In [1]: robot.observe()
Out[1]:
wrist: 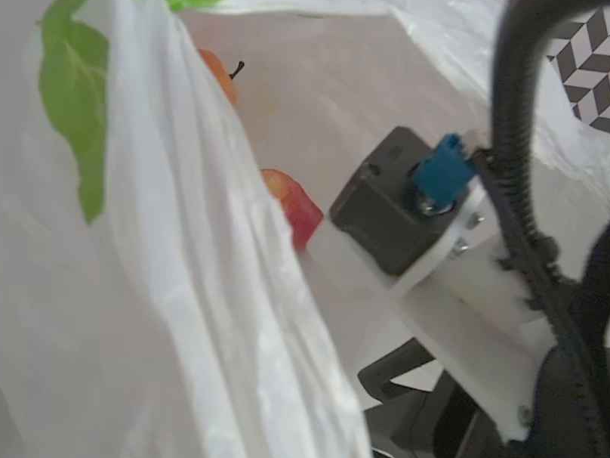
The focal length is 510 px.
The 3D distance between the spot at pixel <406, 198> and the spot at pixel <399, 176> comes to 0.3 inches.
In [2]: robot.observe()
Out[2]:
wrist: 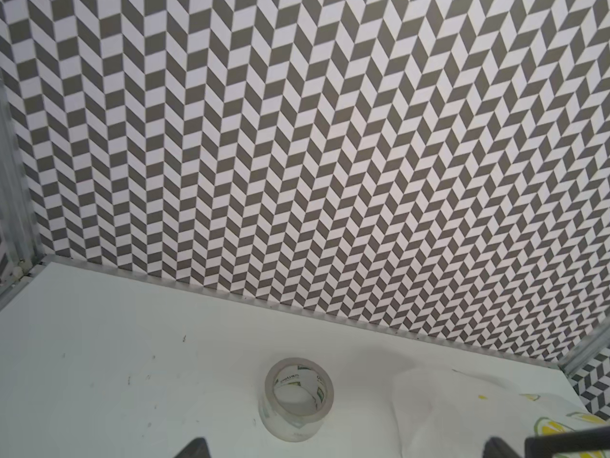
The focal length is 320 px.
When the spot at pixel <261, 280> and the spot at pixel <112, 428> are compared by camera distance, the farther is the spot at pixel <261, 280>.
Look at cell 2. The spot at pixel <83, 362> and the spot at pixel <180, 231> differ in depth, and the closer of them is the spot at pixel <83, 362>.
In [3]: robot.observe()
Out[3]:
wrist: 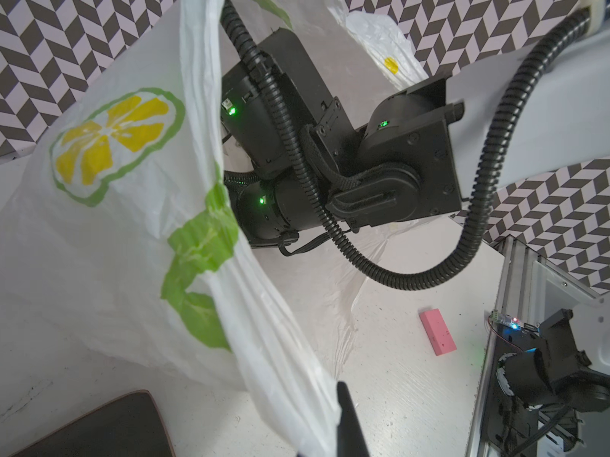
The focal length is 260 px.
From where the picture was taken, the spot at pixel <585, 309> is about 9.7 inches away.
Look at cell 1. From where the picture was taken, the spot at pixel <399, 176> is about 6.0 inches away.
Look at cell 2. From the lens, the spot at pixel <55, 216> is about 22.5 inches away.
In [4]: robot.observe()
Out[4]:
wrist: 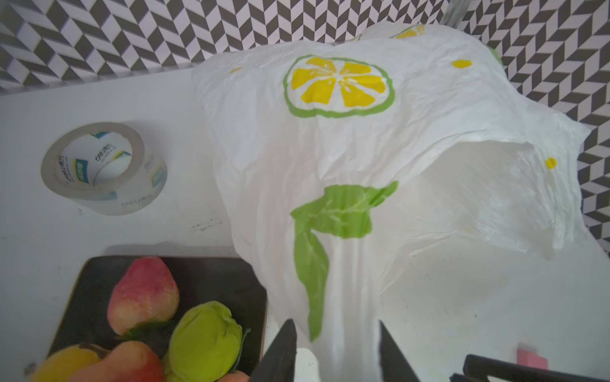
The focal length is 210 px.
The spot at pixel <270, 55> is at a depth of 6.5 inches.
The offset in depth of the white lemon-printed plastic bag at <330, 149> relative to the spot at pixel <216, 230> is -7.0 inches.
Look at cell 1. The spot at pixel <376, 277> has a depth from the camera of 6.3 inches.
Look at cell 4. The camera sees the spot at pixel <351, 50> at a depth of 6.2 inches.
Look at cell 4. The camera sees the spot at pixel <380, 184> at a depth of 4.1 inches.
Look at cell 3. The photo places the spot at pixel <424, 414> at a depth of 11.6 inches.
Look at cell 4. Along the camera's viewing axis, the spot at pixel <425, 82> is 5.5 inches out.
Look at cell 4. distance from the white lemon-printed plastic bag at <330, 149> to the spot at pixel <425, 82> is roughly 3.2 inches
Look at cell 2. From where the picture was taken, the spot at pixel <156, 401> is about 17.4 inches away.
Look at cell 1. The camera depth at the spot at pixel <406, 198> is 5.8 inches.
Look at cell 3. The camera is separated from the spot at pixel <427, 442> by 10.9 inches.
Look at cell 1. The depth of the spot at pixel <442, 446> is 6.4 inches.
